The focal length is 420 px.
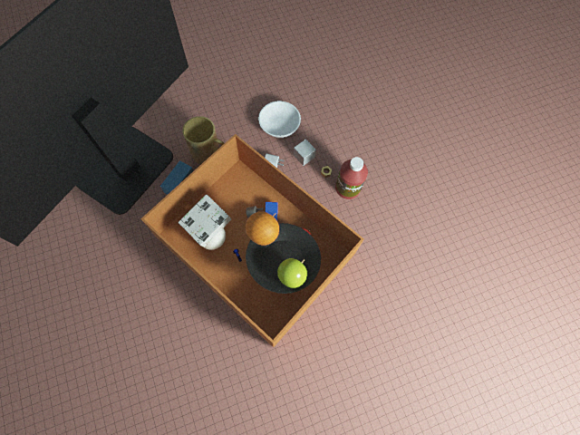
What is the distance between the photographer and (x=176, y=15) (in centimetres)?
130.6

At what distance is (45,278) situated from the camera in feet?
3.284

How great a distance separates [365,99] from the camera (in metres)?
1.214

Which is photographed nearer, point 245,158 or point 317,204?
point 317,204

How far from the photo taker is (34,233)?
3.413 ft

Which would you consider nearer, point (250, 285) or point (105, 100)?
point (105, 100)

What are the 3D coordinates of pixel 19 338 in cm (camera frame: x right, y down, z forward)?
(-61.3, 27.4, 95.0)

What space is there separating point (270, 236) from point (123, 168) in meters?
0.429

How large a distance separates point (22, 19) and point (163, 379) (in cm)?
116.0

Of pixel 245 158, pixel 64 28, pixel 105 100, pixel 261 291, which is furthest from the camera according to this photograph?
pixel 245 158

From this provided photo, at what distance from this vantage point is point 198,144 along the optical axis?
3.365 feet

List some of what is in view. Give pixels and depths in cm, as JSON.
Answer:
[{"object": "cube", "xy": [304, 152], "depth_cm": 109.7}, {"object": "monitor", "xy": [70, 113], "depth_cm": 83.5}, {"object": "block", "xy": [176, 177], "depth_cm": 106.1}, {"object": "bottle", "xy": [351, 178], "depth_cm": 100.5}]

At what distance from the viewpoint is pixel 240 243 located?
3.424 feet

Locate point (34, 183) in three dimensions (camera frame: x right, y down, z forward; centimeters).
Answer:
(-52.0, -6.9, 85.5)

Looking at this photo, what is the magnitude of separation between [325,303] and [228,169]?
42.9 centimetres

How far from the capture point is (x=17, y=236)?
0.893m

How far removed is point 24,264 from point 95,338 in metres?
0.263

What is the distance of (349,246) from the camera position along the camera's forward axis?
102.3 cm
